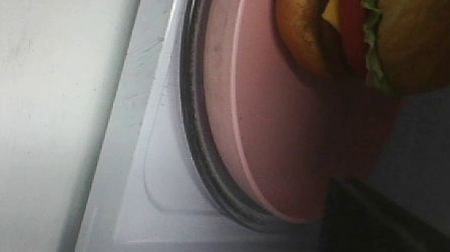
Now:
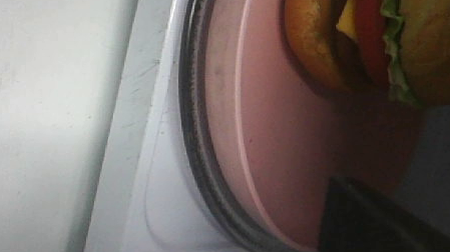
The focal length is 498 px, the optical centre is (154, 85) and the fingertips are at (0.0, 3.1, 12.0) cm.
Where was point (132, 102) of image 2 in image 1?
[136, 75]
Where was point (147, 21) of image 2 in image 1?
[153, 2]
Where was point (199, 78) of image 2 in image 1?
[198, 56]
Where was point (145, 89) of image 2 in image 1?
[149, 64]
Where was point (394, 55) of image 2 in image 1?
[372, 44]
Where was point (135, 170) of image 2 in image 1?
[137, 136]
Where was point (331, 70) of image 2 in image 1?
[315, 57]
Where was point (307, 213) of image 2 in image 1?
[293, 188]
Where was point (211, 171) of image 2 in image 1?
[205, 143]
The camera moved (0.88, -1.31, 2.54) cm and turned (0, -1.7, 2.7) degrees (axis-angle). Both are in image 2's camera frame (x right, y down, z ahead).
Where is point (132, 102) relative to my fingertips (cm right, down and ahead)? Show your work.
Match in image 1: (136, 75)
Lens distortion: small
Without the rotation = (136, 75) rotated by (0, 1.7, -2.7) degrees = (150, 76)
Parallax in y = 76 - 102 = -26 px
Pixels from centre = 76 - 85 = -9 px
Depth = (focal length * move down - pixels from centre * move ahead) / parallax = (498 * (-1.31) - (-9) * 2.54) / (-26) = (-652.38 - (-22.86)) / (-26) = -629.52 / (-26) = 24.2 cm
Right of the camera = (x - centre x) * depth / focal length = (132 - 154) * 24.2 / 498 = -1.1 cm
Down from the camera = (y - centre y) * depth / focal length = (102 - 85) * 24.2 / 498 = 0.8 cm
Offset = (right, down, depth) - fingertips = (-1.1, 0.8, 24.2) - (0.0, 3.1, 12.0) = (-1.1, -2.3, 12.2) cm
Between the fingers? no
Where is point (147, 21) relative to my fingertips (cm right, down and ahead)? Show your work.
Match in image 1: (153, 2)
Lens distortion: small
Without the rotation = (153, 2) rotated by (0, 1.7, -2.7) degrees = (164, 2)
Parallax in y = 2 - 21 = -19 px
Pixels from centre = 2 - 85 = -83 px
Depth = (focal length * move down - pixels from centre * move ahead) / parallax = (498 * (-1.31) - (-83) * 2.54) / (-19) = (-652.38 - (-210.82)) / (-19) = -441.56 / (-19) = 23.2 cm
Right of the camera = (x - centre x) * depth / focal length = (147 - 154) * 23.2 / 498 = -0.3 cm
Down from the camera = (y - centre y) * depth / focal length = (21 - 85) * 23.2 / 498 = -3.0 cm
Offset = (right, down, depth) - fingertips = (-0.3, -3.0, 23.2) - (0.0, 3.1, 12.0) = (-0.3, -6.1, 11.2) cm
Between the fingers? no
